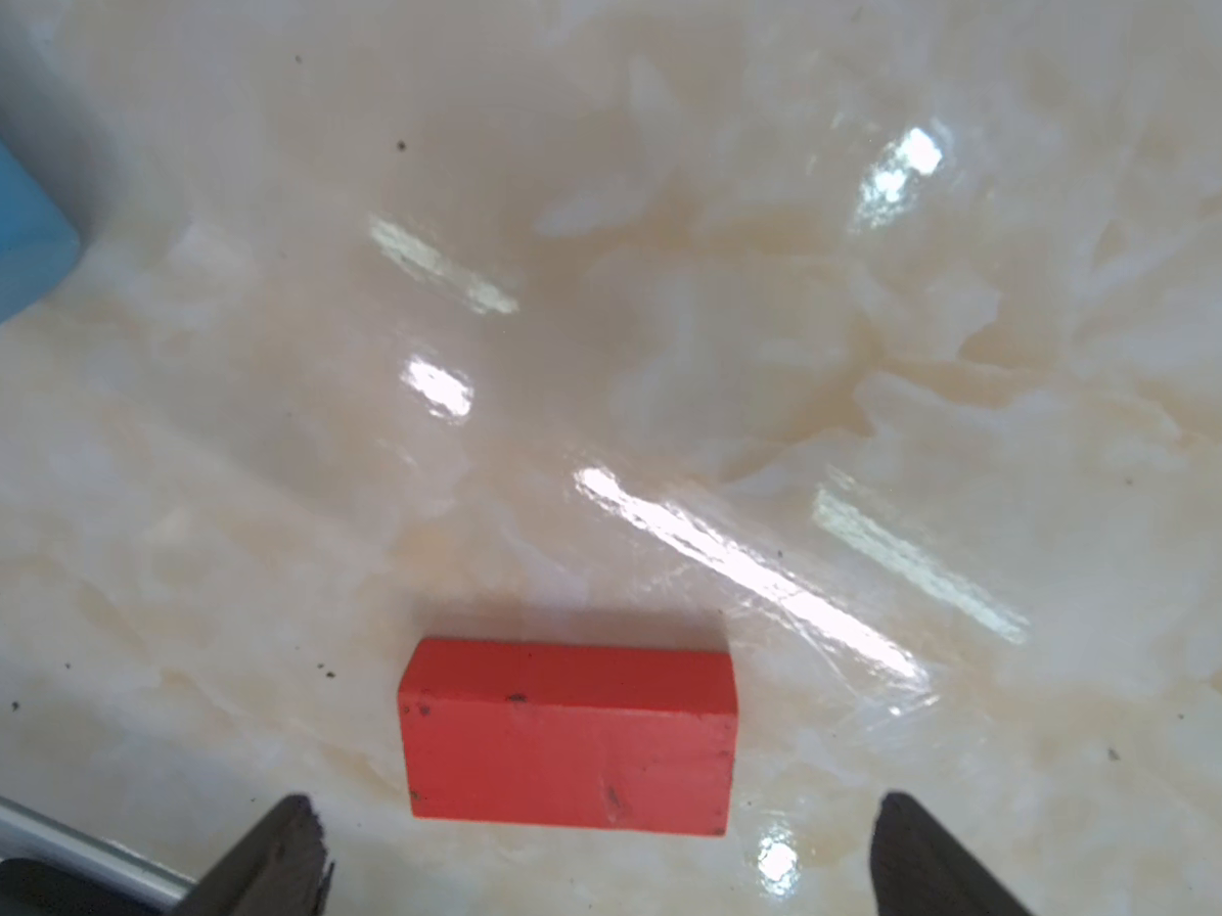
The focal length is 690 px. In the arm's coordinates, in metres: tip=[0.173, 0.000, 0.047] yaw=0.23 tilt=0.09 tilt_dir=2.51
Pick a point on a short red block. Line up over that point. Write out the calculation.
Short red block: at (551, 734)
Going straight down, the gripper lands at: (610, 687)
Gap right in the picture ≈ -0.010 m
Gap up in the picture ≈ -0.009 m
Picture right, in the arm's axes = (cos(yaw), sin(yaw)) = (cos(0.23), sin(0.23)) = (0.974, 0.228)
Picture up, in the arm's axes = (-sin(yaw), cos(yaw)) = (-0.228, 0.974)
Move = gap right * picture right + gap up * picture up = -0.010 * (0.974, 0.228) + (-0.009) * (-0.228, 0.974) = (-0.008, -0.011) m
Goal = tip + move = (0.173, 0.000) + (-0.008, -0.011) = (0.165, -0.011) m
Distance to move = sqrt((-0.008)^2 + (-0.011)^2) = 0.014 m
Already lined up (within 0.02 m)? 0.014 < 0.02, so yes
